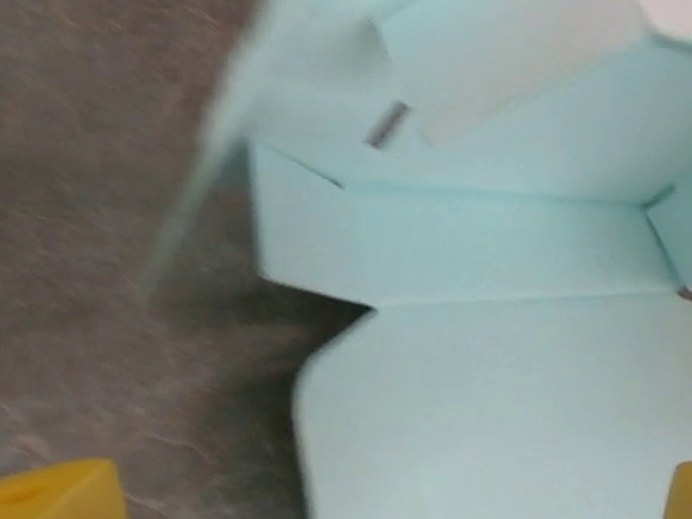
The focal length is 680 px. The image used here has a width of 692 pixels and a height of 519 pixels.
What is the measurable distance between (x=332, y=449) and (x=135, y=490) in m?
0.049

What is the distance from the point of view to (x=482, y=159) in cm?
20.9

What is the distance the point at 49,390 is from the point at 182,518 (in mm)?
46

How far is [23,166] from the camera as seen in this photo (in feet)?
0.571

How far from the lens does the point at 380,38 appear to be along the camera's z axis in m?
0.150

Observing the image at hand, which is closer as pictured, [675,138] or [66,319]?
[66,319]

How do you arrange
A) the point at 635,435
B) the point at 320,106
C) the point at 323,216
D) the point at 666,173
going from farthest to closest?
1. the point at 666,173
2. the point at 635,435
3. the point at 323,216
4. the point at 320,106

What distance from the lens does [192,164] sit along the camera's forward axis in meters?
0.198

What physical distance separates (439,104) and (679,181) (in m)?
0.170

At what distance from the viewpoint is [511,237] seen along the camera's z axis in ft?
0.753

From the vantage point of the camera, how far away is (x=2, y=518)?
0.077m

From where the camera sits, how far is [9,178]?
0.172 m

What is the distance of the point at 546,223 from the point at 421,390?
88 millimetres

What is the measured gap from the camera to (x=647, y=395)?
230 millimetres

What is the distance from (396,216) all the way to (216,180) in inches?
2.17

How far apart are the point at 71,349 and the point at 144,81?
7.8 centimetres

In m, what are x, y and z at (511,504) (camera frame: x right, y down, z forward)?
(0.046, 0.068, 0.187)

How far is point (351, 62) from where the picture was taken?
157 millimetres

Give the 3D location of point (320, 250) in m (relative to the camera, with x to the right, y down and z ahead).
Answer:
(-0.007, -0.002, 0.183)

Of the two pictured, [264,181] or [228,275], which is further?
[228,275]

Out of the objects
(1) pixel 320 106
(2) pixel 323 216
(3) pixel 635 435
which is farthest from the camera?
(3) pixel 635 435

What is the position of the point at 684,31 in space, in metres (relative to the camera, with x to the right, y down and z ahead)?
(0.062, -0.042, 0.119)

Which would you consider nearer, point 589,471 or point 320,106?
point 320,106
